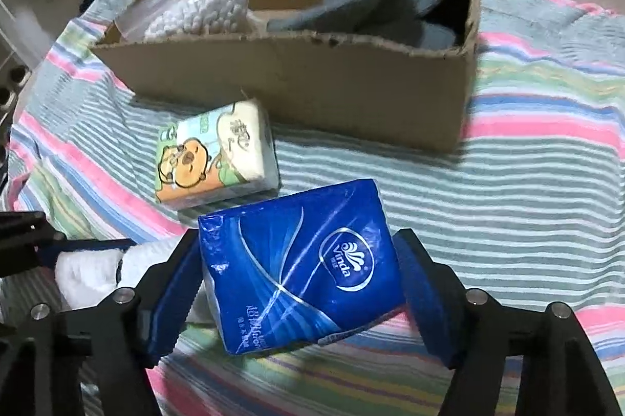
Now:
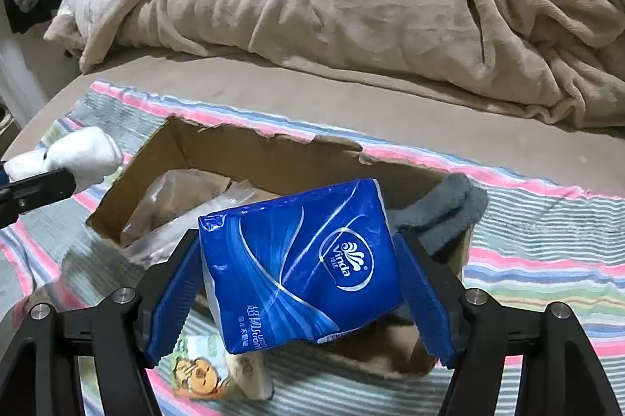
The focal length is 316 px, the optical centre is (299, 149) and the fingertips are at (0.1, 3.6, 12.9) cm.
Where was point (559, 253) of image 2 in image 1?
[594, 57]
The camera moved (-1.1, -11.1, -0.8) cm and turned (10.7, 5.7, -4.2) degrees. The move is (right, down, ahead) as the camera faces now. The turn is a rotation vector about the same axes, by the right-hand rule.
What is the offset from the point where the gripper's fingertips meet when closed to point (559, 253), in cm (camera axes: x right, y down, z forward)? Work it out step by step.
In image 1: (594, 57)
Lens distortion: too large to triangulate
Depth by eye ~ 19.0 cm
Right of the camera ~ 22.3 cm
Down from the camera ~ 8.9 cm
Offset = (right, down, depth) - fingertips = (22.3, 8.9, 19.0) - (0.1, 3.6, 12.9) = (22.2, 5.3, 6.1) cm
Would the fingertips close on that exact spot? no
